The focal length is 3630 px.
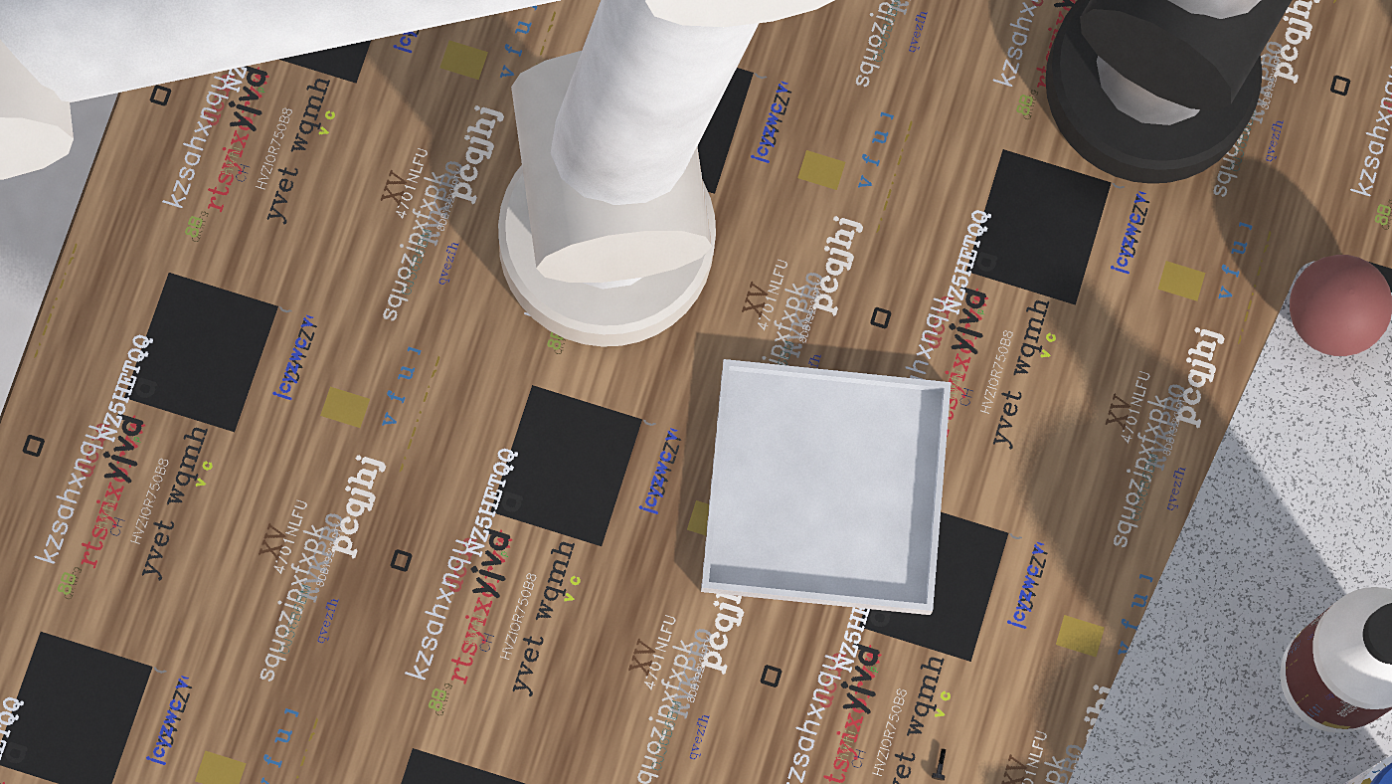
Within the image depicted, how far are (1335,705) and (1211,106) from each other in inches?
12.78

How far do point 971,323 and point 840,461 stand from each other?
11.0 cm

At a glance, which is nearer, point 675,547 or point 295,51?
point 295,51

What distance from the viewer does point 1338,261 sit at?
2010 millimetres

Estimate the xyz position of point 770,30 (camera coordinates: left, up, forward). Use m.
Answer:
(-0.042, 0.207, 2.078)

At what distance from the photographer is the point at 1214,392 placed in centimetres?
203.9

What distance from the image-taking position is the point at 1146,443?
2.031 metres

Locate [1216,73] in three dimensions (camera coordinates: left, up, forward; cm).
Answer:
(-26.9, 16.5, 187.6)

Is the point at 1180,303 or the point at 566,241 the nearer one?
the point at 566,241

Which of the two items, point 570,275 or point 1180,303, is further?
point 1180,303

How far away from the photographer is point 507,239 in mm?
2007

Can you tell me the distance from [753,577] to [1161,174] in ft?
1.067

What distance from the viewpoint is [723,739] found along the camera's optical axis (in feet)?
6.503

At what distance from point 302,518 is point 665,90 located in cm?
43.6

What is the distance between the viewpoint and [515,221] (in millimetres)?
2009

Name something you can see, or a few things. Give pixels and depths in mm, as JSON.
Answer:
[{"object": "tray", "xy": [826, 487], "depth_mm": 2014}]

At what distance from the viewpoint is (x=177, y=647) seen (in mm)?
1981

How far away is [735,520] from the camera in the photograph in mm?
2008
